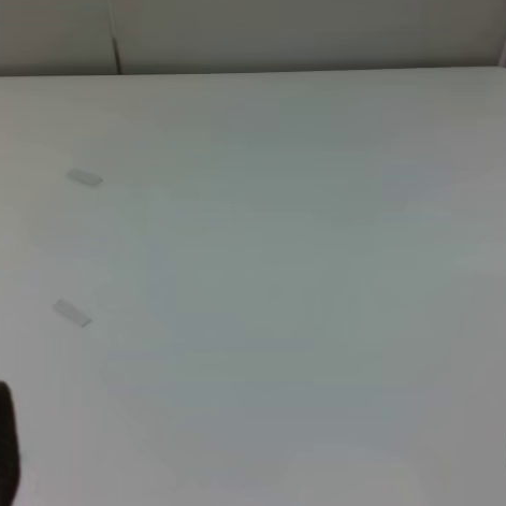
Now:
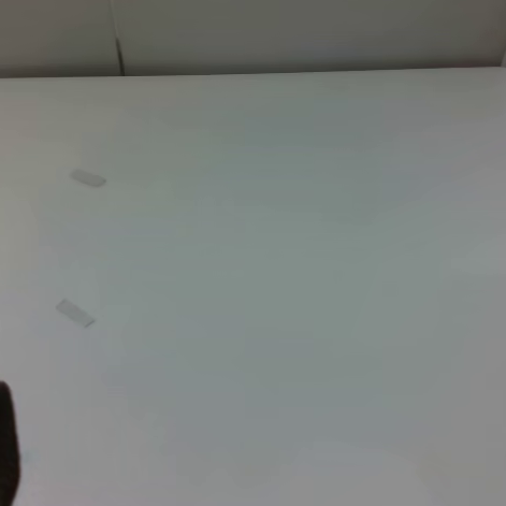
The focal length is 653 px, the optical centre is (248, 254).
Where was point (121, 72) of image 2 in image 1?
[119, 71]
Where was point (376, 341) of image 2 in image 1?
[373, 340]
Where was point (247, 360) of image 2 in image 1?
[244, 360]
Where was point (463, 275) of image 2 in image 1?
[460, 275]
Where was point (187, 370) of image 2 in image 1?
[184, 370]
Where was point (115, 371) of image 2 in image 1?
[112, 371]
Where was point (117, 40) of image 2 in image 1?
[114, 39]
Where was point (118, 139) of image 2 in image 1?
[115, 138]
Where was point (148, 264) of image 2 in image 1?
[145, 264]
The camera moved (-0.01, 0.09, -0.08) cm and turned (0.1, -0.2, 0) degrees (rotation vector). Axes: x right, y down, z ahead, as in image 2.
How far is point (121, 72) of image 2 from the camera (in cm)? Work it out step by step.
Same point in image 1: (119, 71)
Lens distortion: small
Without the rotation = (119, 71) rotated by (-0.1, 0.2, 0) degrees = (121, 72)
Parallax in x = 121 − 121 = 0 px, too small to triangulate
Depth ≈ 69.4 cm
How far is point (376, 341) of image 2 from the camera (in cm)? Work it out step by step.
Same point in image 1: (373, 340)
Lens distortion: small
Without the rotation = (373, 340) rotated by (-0.1, 0.2, 0) degrees = (375, 341)
Parallax in x = 375 − 376 = -1 px, too small to triangulate
Depth ≈ 44.5 cm
